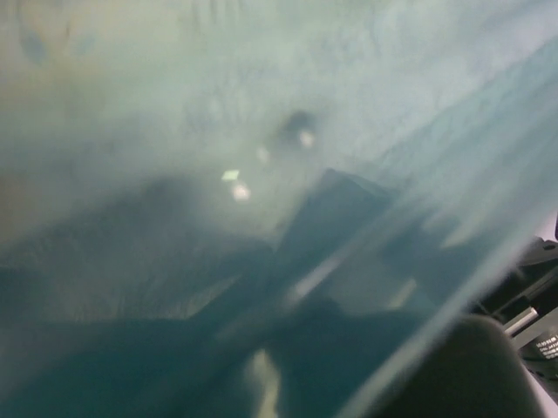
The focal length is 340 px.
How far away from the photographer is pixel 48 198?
0.080 m

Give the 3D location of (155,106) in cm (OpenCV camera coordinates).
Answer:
(-2.9, -2.6, 8.4)

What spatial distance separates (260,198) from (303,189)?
23 mm

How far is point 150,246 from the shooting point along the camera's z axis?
0.108m

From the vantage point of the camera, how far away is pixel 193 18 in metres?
0.078

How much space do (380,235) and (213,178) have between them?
108 mm

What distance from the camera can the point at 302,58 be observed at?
4.15 inches

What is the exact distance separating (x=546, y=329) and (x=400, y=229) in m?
0.169

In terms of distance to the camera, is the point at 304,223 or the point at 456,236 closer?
the point at 304,223

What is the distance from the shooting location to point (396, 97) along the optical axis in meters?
0.150

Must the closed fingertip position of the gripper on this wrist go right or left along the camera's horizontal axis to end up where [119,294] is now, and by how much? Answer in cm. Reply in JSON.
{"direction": "left", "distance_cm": 4.8}

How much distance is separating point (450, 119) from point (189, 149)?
0.163 meters

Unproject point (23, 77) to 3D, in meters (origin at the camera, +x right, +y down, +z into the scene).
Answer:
(-0.047, -0.025, 0.064)

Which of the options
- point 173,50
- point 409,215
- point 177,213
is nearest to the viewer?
point 173,50

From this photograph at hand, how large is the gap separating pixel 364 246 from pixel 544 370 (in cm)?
22.7

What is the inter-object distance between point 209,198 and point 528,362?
318 millimetres

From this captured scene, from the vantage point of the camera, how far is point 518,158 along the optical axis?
224 mm

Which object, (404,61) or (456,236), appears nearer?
(404,61)

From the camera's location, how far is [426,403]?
0.093 ft

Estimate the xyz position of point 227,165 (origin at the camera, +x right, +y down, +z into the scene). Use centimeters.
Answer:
(-1.4, -1.5, 11.0)

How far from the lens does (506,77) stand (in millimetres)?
217

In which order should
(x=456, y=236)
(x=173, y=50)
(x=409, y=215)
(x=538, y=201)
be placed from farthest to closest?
(x=538, y=201) > (x=456, y=236) > (x=409, y=215) > (x=173, y=50)

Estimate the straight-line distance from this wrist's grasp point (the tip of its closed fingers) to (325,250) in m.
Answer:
0.044

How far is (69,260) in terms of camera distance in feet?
0.302

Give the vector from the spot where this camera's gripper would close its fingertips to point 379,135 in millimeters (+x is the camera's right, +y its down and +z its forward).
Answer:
(51, -54, 10)

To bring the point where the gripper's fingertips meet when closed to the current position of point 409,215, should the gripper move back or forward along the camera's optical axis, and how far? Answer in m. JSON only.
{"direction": "forward", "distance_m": 0.042}

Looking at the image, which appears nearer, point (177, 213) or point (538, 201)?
point (177, 213)
